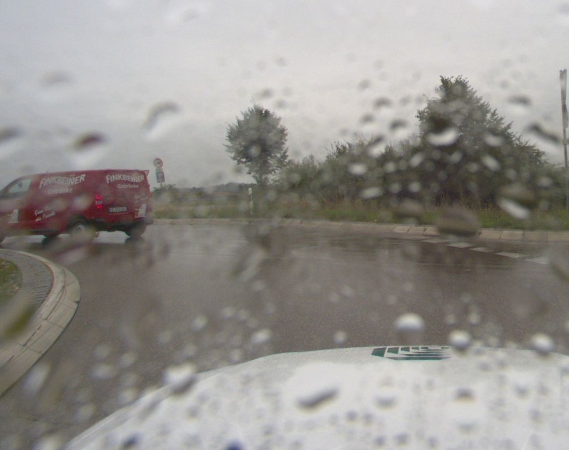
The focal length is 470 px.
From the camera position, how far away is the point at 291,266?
27.2ft

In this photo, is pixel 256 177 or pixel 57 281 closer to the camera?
pixel 57 281

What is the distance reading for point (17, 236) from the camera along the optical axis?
15.0m

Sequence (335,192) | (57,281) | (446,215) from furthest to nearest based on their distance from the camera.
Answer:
1. (335,192)
2. (446,215)
3. (57,281)

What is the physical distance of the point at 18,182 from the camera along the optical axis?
49.2 feet

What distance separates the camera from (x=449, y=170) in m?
18.4

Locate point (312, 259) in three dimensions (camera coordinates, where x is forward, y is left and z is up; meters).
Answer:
(9.02, -0.59, -0.62)

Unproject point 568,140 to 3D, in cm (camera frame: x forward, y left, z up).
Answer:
(994, -673, 192)

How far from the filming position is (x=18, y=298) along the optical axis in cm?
679

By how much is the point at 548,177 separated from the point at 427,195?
527 cm

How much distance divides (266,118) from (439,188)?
11.9 metres

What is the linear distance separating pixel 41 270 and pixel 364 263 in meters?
5.03

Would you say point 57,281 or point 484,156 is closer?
point 57,281

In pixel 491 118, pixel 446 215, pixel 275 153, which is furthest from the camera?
pixel 275 153

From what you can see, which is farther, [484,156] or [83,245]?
[484,156]

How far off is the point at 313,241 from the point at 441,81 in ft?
33.6

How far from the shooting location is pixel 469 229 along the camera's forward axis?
10.6 m

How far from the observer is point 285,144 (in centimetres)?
2829

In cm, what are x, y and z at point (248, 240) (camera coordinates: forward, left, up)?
(1874, 114, -53)

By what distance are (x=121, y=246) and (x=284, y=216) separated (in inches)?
217

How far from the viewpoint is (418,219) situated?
12.3 metres

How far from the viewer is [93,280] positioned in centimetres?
838

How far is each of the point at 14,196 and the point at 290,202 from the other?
10.0m
